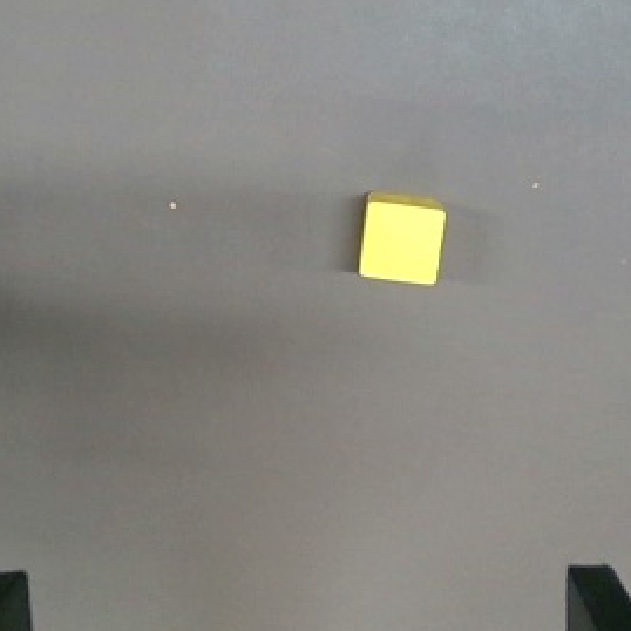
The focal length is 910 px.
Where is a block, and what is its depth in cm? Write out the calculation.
Location: (402, 242)
Edge pixels: (397, 283), (406, 195)
Size in pixels = sqrt((406 - 397)**2 + (283 - 195)**2) = 88 px
Actual size ~ 5.6 cm
Depth = focal length * actual size / size in pixels = 910 * 5.6 / 88 = 57.9 cm
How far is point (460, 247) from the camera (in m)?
0.62
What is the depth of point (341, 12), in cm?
58.7
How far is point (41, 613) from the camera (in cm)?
68.6
